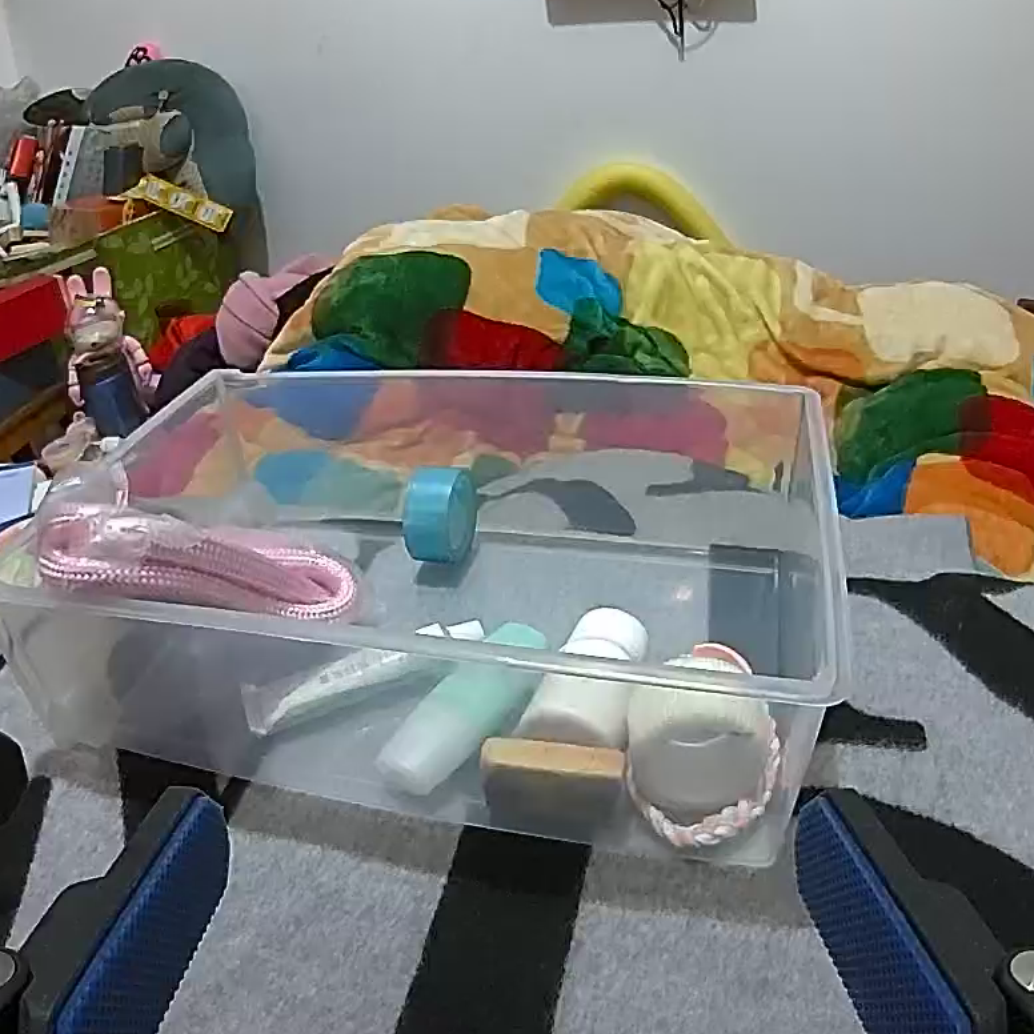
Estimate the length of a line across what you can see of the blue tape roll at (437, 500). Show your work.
True size ≈ 3.6 cm
Edge pixels: (439, 468), (439, 561)
Apparent size = 561 - 468 = 93 px
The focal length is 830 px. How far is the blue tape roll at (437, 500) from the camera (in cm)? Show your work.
Distance = focal length × true size / apparent size = 830 × 3.6 / 93 = 32.1 cm
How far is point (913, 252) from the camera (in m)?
1.447
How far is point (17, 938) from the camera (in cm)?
20.3
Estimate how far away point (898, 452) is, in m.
0.651
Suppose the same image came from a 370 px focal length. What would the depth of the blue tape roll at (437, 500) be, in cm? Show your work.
Distance = focal length × true size / apparent size = 370 × 3.6 / 93 = 14.3 cm
